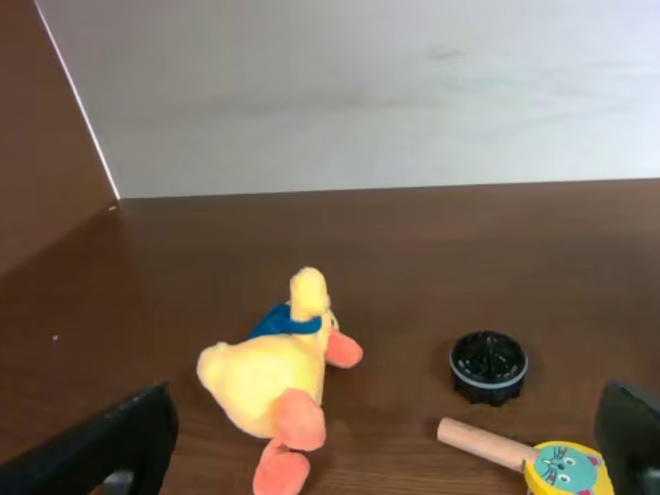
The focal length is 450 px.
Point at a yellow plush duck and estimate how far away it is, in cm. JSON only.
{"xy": [260, 373], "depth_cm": 26.8}
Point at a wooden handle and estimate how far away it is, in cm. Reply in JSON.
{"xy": [492, 447], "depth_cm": 25.8}
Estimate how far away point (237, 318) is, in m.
0.413
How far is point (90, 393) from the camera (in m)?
0.347
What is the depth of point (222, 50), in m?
0.576
